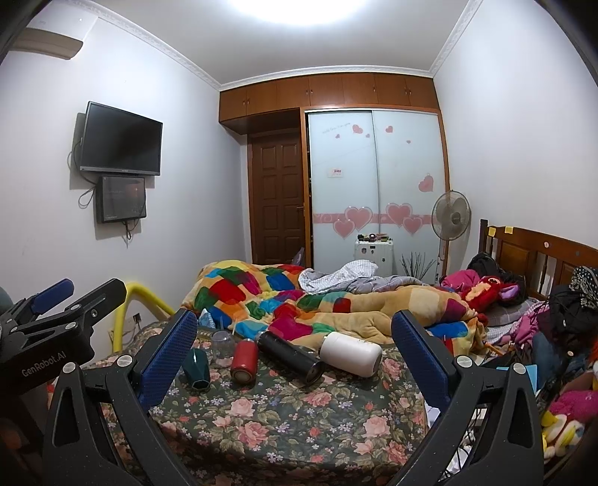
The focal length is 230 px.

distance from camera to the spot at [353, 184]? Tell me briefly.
Around 224 centimetres.
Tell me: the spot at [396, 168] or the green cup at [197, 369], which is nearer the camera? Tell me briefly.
The green cup at [197, 369] is nearer the lens.
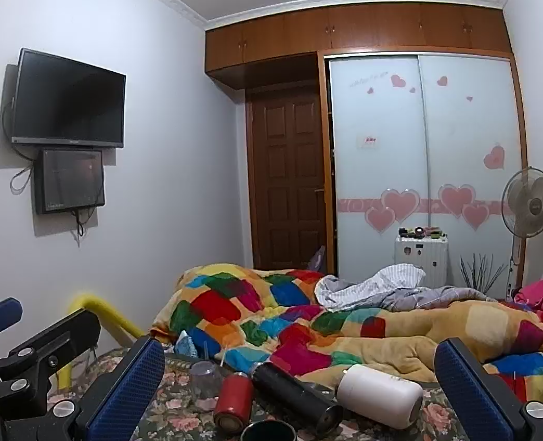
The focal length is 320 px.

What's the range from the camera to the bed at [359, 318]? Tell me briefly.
Approximately 98 centimetres.
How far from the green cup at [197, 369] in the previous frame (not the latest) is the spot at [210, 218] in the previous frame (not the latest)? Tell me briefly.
About 215 centimetres, straight-line.
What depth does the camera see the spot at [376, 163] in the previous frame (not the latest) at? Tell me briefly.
Its depth is about 214 centimetres.
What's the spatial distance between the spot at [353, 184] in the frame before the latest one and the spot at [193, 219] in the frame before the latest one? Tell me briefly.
Somewhere around 164 centimetres.
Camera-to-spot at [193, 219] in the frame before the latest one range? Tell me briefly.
I'd say 208 centimetres.
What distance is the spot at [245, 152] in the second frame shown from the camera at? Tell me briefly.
Somewhere near 324 centimetres.
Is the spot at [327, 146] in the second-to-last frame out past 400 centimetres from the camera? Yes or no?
No
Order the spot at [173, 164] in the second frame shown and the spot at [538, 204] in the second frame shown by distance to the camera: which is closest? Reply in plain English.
The spot at [538, 204] in the second frame shown, by the look of it.
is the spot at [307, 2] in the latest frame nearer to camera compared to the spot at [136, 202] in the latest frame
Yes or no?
No
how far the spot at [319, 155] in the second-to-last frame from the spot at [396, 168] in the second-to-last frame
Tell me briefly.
Estimated: 82 centimetres.
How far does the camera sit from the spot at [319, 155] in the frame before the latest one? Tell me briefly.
228 centimetres.
